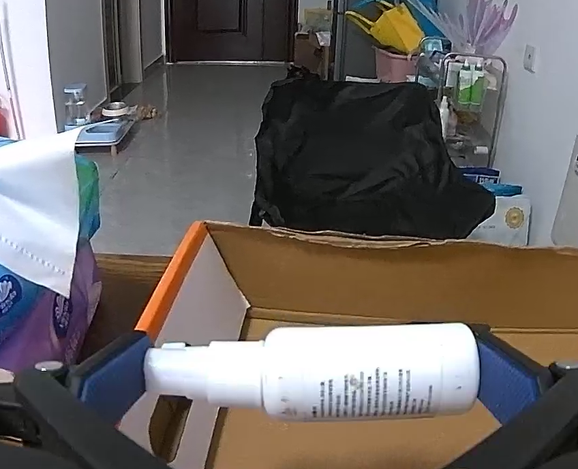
does the black bag at pixel (361, 160) sit further than 850 mm away from the lens
Reply YES or NO. Answer: YES
How far off is the white bottle at pixel (361, 371) from whoever took this picture? Answer: 125 mm
Let me know the depth of the box at pixel (422, 266). Answer: 301 mm
The surface at (480, 271) is how far from the camera? Answer: 298 mm
